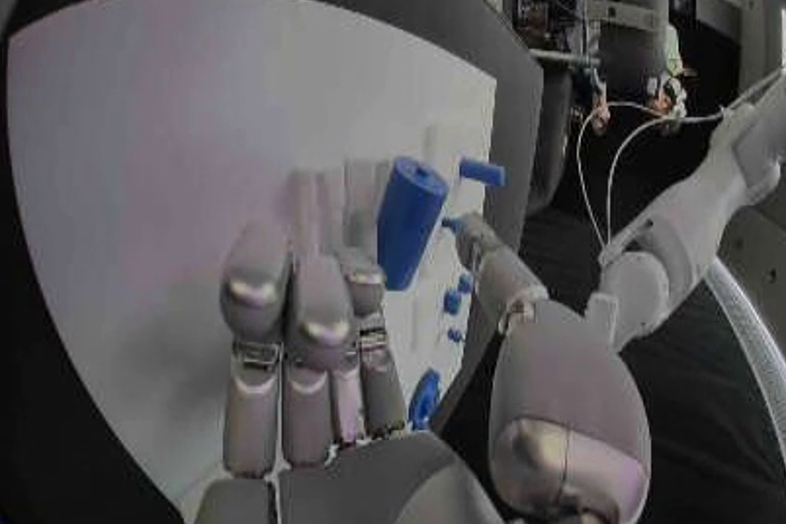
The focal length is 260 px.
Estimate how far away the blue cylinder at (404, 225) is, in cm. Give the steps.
Physical size ~ 3.1 cm
Opposite edges: (378, 217), (430, 233)
Size in pixels = sqrt((430 - 378)**2 + (233 - 217)**2) = 54 px
Depth = focal length * physical size / size in pixels = 260 * 3.1 / 54 = 14.9 cm
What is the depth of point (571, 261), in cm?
174.5
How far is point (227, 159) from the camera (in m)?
0.085
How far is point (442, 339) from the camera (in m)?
0.343
